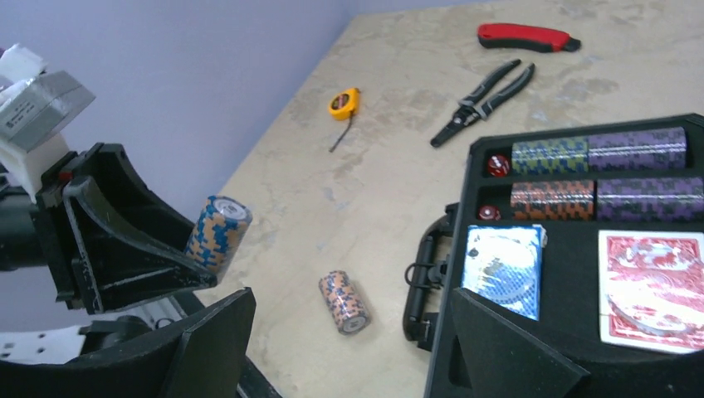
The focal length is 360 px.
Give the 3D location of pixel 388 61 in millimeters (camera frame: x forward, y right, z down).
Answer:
(692, 59, -273)

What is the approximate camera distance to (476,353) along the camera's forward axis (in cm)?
11.5

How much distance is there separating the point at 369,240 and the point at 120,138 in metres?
0.49

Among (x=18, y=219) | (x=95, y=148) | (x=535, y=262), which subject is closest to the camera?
(x=18, y=219)

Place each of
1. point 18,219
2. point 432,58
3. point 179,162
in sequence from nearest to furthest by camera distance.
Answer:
point 18,219 → point 432,58 → point 179,162

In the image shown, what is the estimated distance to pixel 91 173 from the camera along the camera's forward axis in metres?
0.26

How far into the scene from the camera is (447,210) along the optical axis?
15.69 inches

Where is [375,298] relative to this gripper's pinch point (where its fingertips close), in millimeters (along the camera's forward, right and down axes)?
(293, 23, 81)

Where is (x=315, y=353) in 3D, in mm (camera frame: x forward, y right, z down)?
(442, -53, 185)

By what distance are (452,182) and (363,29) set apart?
51.5 cm

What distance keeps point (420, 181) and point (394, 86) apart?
227mm

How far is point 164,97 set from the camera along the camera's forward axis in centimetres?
66.4

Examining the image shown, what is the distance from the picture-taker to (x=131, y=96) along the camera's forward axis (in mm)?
627

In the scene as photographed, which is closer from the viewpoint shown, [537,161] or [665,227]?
[665,227]

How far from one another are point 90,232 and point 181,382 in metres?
0.21

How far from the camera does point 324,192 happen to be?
0.59m

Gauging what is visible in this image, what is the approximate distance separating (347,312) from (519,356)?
0.35 m

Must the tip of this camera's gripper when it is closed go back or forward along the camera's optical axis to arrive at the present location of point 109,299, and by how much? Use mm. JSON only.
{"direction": "forward", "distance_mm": 109}

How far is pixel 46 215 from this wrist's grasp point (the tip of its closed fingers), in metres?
0.21

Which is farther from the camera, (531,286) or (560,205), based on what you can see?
(560,205)

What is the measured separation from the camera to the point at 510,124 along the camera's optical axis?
0.47 m

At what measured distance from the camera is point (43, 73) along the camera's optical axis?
204 millimetres

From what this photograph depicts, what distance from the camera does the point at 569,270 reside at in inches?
11.73

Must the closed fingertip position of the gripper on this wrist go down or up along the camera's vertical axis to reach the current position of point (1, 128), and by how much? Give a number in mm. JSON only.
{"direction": "up", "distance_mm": 77}

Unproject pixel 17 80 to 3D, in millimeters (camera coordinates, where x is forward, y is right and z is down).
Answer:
(196, -187, -68)

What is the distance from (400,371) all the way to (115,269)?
28.3 centimetres
